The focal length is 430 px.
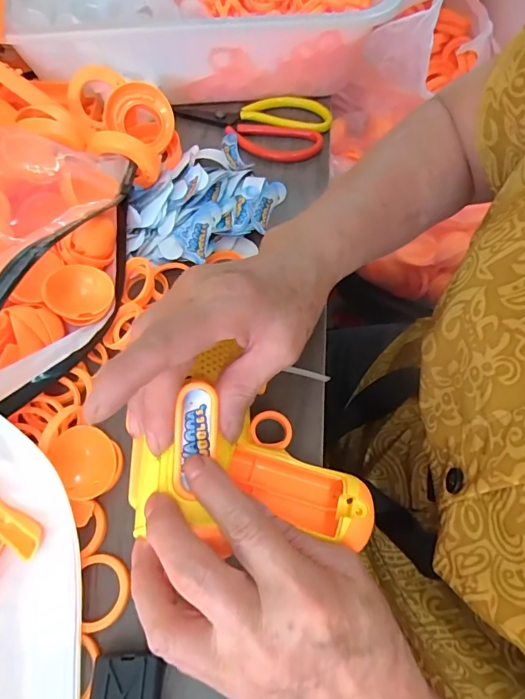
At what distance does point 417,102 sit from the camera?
679 mm

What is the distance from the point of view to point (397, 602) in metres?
0.30

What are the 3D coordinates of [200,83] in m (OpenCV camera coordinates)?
(-0.060, -0.260, 0.411)

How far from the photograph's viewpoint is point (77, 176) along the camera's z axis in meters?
0.30

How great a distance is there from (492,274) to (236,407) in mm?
133

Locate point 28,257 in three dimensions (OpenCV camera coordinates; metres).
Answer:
(-0.121, -0.048, 0.225)

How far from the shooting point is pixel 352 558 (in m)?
0.20

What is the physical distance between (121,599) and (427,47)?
688 millimetres

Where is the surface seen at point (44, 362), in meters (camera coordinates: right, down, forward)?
(-0.133, 0.007, 0.266)

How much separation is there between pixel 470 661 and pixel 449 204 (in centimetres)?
29.0

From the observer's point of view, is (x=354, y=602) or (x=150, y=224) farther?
(x=150, y=224)

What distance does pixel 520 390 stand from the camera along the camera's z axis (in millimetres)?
176

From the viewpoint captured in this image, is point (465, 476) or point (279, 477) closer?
point (465, 476)

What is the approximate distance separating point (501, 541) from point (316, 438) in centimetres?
11.4

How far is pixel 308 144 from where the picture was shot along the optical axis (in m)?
0.40

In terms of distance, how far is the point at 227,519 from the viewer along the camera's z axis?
17.7cm

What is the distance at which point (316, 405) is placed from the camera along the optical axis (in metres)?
0.28

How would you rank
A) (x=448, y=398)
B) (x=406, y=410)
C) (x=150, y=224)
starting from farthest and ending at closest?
(x=150, y=224) → (x=406, y=410) → (x=448, y=398)

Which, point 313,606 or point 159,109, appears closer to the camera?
point 313,606

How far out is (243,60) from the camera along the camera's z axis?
387mm

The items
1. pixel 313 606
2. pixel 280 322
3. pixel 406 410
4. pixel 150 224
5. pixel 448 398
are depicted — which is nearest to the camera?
pixel 313 606

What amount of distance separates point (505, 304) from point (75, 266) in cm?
25.9

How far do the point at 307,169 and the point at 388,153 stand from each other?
12.4 cm
